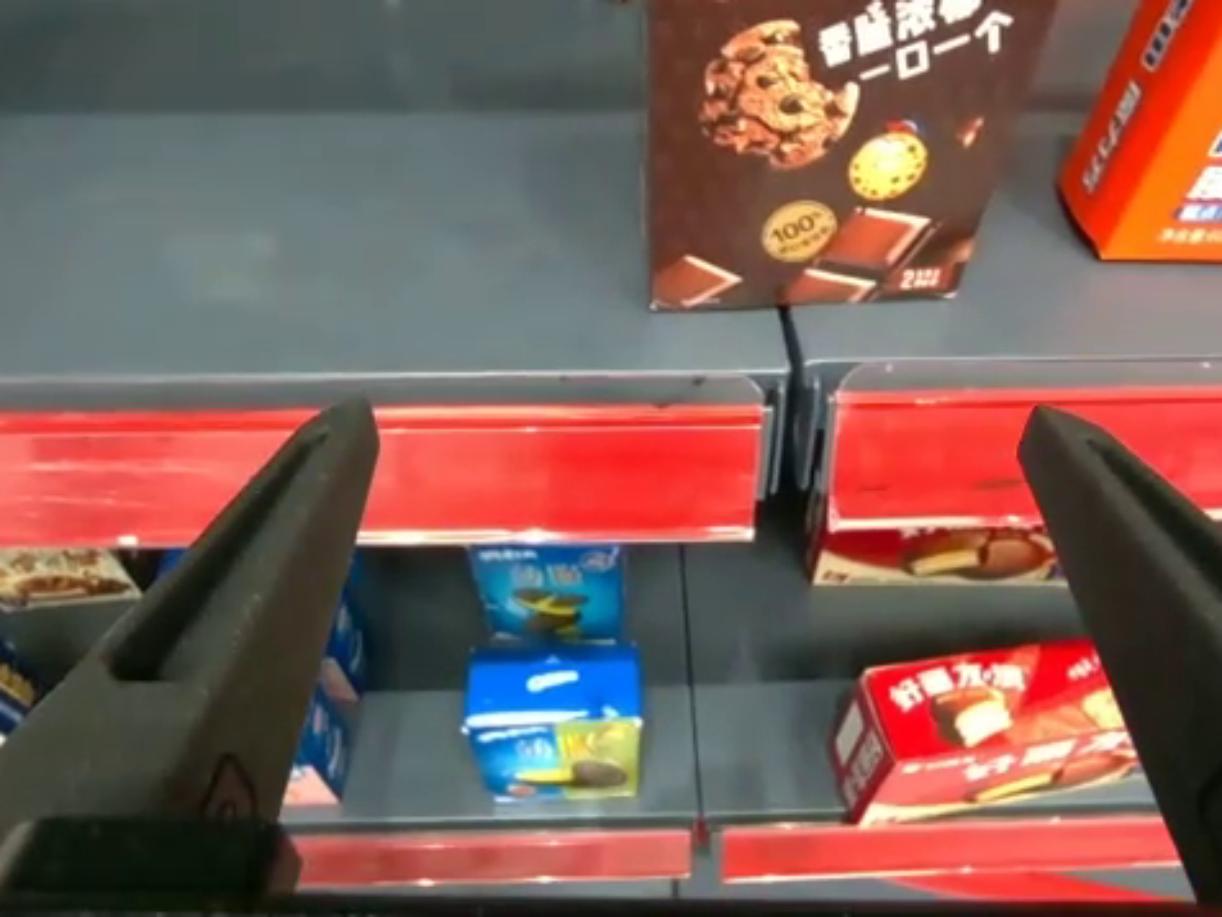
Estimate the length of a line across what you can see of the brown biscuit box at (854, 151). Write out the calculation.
Actual size ≈ 8.8 cm
Opposite edges: (648, 151), (1002, 151)
Size in the image = 1002 − 648 = 354 px
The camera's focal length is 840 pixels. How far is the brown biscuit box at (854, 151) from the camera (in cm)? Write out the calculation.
Distance = focal length × actual size / size in the image = 840 × 8.8 / 354 = 20.9 cm
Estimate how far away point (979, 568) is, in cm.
61.0
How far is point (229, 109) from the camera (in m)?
0.309
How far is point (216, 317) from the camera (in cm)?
23.8
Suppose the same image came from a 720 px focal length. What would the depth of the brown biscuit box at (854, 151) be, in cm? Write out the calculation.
Distance = focal length × actual size / size in the image = 720 × 8.8 / 354 = 17.9 cm
